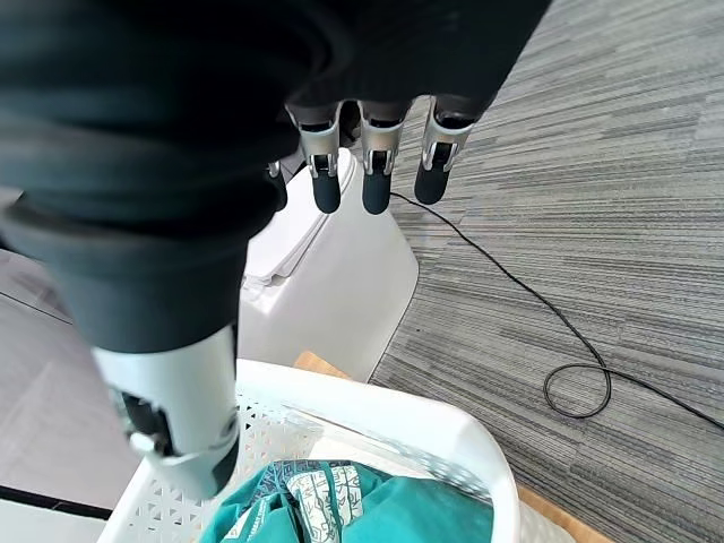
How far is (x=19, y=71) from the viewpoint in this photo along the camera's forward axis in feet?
0.126

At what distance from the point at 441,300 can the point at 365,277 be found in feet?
0.625

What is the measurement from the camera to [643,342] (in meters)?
0.532

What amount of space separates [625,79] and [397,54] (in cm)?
107.5

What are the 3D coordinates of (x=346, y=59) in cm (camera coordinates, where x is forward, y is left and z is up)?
(6.6, 0.0, 4.2)

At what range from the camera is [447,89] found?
0.085 metres

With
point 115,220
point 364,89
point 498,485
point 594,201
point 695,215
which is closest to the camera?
point 115,220

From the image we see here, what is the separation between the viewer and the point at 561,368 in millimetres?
590

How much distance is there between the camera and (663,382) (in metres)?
0.489

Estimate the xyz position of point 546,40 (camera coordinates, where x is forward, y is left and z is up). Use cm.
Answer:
(110.1, -62.7, 76.7)

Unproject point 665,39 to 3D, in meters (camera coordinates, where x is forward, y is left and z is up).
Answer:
(0.796, -0.736, 0.569)

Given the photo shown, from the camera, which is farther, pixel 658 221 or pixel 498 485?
pixel 658 221

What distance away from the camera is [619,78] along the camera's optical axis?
32.76 inches

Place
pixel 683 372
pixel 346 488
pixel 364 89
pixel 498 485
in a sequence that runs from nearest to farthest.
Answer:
pixel 364 89 → pixel 498 485 → pixel 346 488 → pixel 683 372

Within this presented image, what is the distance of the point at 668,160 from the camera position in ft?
2.163

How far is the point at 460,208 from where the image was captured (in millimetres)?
958

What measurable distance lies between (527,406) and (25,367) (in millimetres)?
1324

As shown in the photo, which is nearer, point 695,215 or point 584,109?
point 695,215

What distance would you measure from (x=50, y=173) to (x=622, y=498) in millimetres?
636

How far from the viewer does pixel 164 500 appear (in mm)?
253

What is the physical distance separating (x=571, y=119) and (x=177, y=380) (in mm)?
1074

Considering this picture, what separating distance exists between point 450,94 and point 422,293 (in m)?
0.822

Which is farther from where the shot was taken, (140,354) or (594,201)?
(594,201)
